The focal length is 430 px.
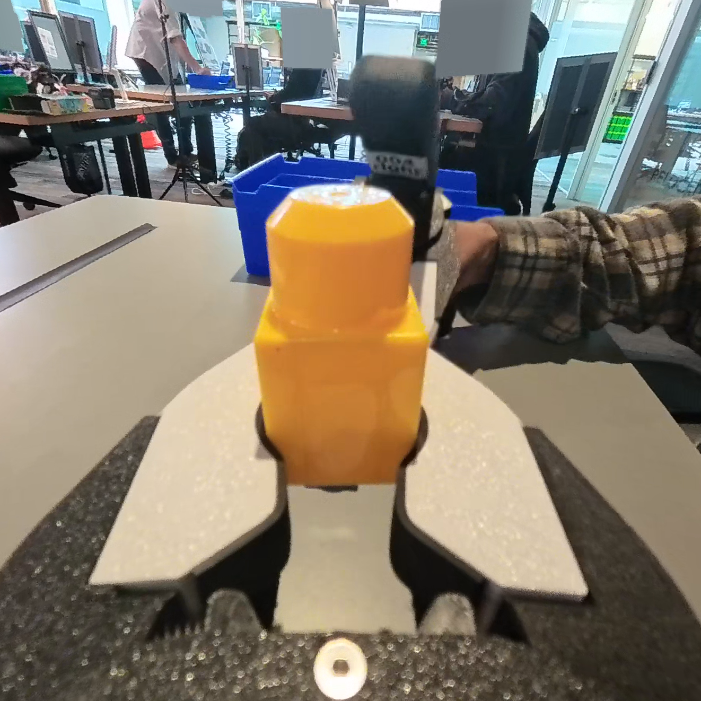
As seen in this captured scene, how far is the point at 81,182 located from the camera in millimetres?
3030

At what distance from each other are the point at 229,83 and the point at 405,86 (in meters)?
4.703

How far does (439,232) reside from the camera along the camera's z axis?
272 millimetres

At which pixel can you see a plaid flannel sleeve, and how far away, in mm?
(635, 263), 380 mm

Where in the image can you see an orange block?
(340, 357)

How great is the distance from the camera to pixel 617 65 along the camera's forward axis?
424.3 centimetres

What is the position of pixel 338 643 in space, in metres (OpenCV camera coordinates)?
(-0.001, 0.036, 0.050)

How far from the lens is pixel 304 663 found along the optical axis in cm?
4.8

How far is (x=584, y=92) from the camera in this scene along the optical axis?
61.26 inches

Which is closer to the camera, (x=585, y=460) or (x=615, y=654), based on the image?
(x=615, y=654)

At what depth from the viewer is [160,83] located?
358.0 centimetres

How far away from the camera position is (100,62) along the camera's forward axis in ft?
10.462

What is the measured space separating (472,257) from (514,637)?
31.4cm

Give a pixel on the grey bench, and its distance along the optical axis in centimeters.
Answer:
[29,418], 27.5 centimeters

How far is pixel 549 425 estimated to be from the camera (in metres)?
0.312

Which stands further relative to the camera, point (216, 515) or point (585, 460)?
point (585, 460)

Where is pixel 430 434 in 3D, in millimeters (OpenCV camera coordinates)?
(17, 18, 89)

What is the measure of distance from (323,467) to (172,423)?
3.4 centimetres

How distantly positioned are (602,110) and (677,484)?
5191 mm
